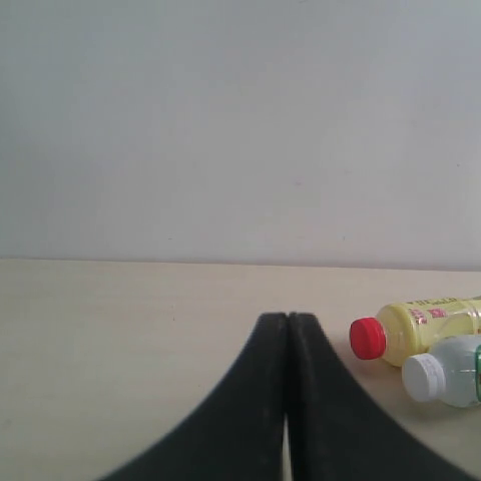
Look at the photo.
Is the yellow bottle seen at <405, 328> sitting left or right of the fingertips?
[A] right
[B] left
[A]
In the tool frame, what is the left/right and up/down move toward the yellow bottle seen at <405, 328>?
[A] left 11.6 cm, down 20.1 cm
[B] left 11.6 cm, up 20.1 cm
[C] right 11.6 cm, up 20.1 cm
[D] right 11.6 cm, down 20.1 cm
[D]
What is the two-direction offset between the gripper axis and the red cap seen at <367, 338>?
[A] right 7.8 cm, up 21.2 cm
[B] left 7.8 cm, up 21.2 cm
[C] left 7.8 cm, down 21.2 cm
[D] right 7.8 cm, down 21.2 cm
[D]
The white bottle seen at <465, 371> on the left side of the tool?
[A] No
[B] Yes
[A]
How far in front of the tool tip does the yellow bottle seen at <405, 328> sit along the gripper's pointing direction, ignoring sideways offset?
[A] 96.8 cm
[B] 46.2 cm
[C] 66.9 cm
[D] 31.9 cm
[D]
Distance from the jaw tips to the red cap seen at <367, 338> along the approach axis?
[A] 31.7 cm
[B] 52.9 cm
[A]
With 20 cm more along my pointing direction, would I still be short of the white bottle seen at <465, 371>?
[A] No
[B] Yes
[B]
